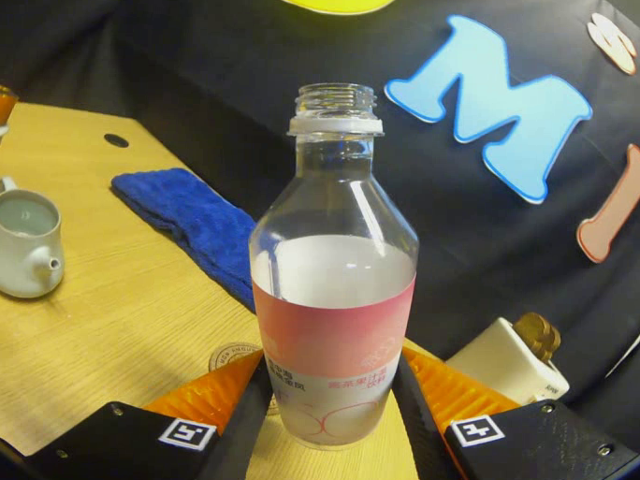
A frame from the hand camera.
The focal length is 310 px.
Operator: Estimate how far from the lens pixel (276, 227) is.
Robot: Approximately 9.4 centimetres
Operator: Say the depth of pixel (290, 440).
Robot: Approximately 18.8 centimetres
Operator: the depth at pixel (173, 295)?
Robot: Approximately 26.5 centimetres
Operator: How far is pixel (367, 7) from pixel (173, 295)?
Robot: Approximately 60.1 centimetres
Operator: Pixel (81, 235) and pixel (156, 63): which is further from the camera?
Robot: Pixel (156, 63)
